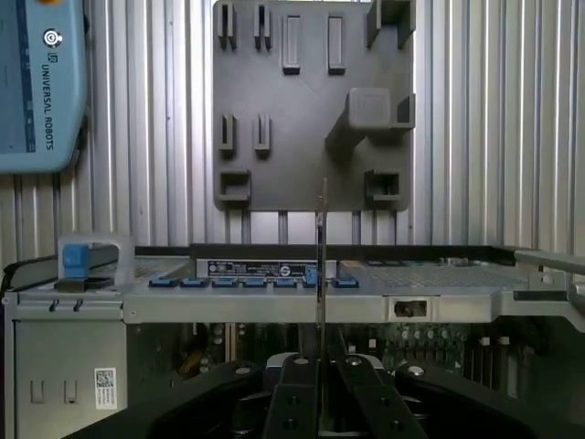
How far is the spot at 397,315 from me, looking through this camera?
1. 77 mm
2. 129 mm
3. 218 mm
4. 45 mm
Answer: 3. 218 mm
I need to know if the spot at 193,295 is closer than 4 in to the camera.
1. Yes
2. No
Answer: 2. No
